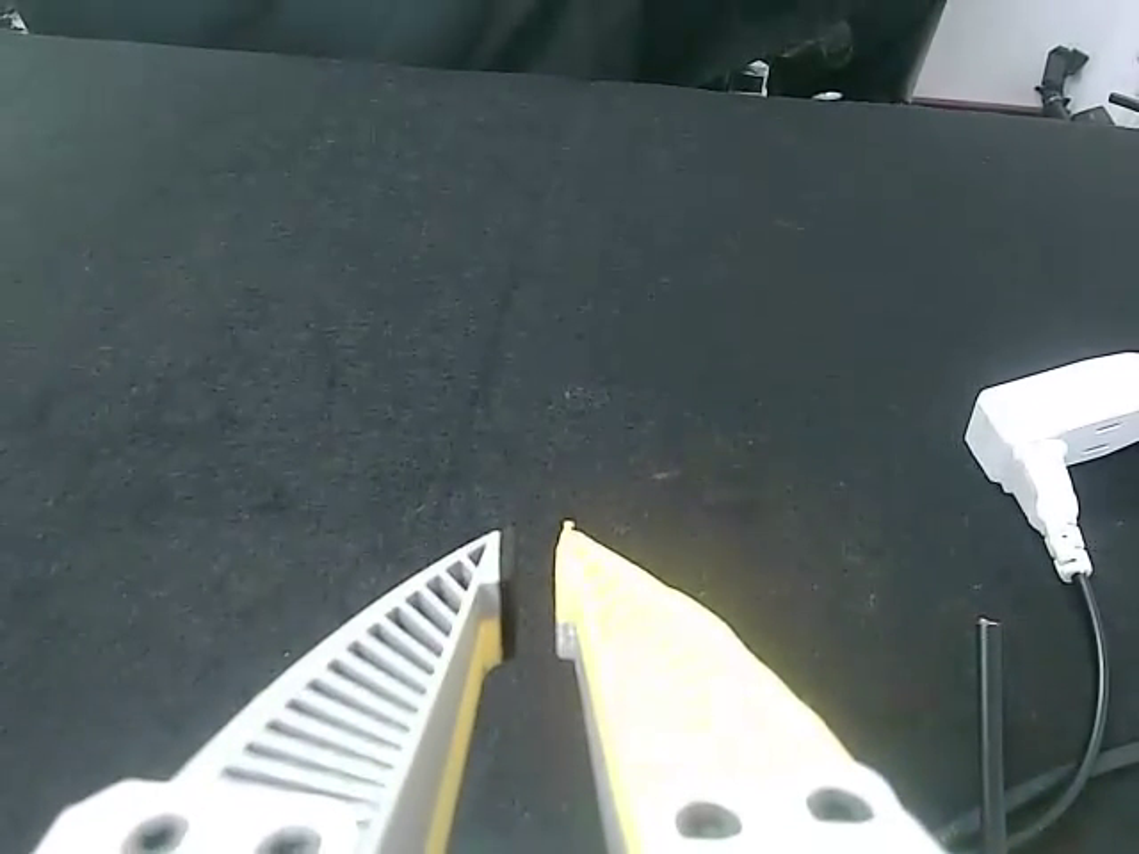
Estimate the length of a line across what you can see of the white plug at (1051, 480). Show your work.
Physical size: about 5.5 cm
Opposite edges: (1051, 370), (1051, 554)
Apparent size = 554 - 370 = 184 px
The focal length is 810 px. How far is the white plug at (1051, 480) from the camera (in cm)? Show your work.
Depth = focal length * physical size / apparent size = 810 * 5.5 / 184 = 24.2 cm
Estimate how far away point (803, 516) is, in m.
0.24
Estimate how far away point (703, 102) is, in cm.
39.3
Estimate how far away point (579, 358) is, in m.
0.28
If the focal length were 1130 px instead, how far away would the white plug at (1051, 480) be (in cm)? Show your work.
Depth = focal length * physical size / apparent size = 1130 * 5.5 / 184 = 33.8 cm
